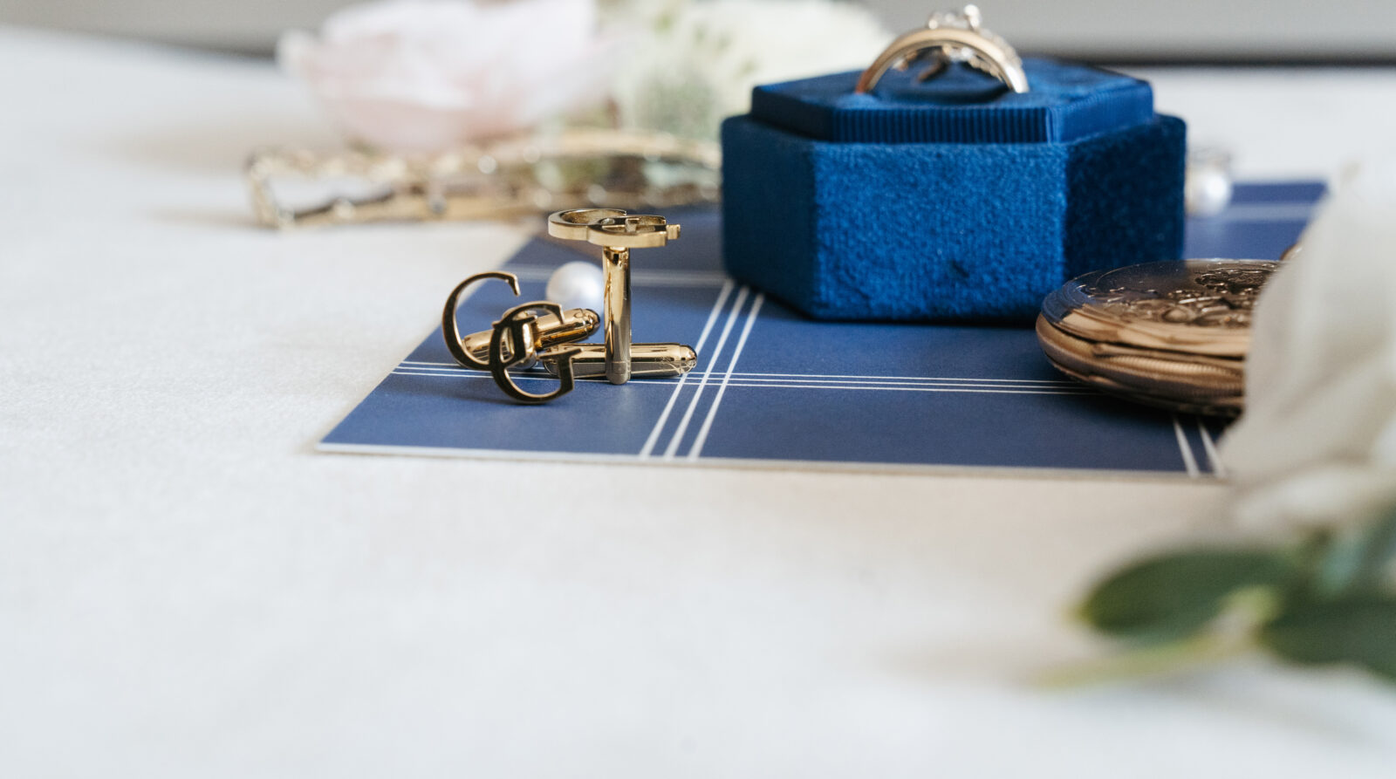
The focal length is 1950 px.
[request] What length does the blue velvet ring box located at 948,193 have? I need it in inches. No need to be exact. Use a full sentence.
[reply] At its longest, the blue velvet ring box located at 948,193 measures roughly 2 inches.
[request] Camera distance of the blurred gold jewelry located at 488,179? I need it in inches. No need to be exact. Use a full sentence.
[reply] Seen from the camera, the blurred gold jewelry located at 488,179 lies at a depth of 13 inches.
